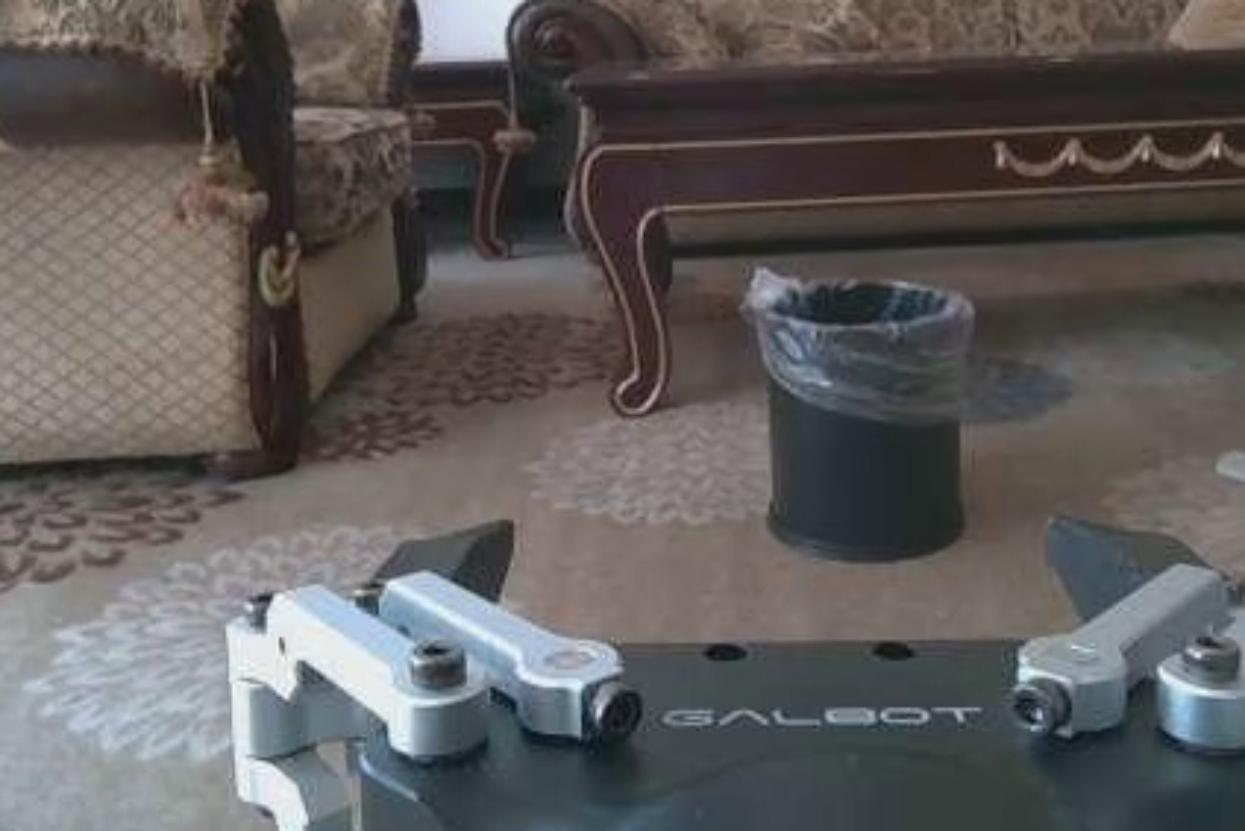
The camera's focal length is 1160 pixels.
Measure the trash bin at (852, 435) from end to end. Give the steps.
Actual span ≈ 33.1 cm
Edge pixels: (847, 559), (860, 284)
Span in pixels = sqrt((860 - 847)^2 + (559 - 284)^2) = 275 px
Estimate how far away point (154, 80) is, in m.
1.29
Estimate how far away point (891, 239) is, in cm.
292.2
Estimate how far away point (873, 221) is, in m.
2.87
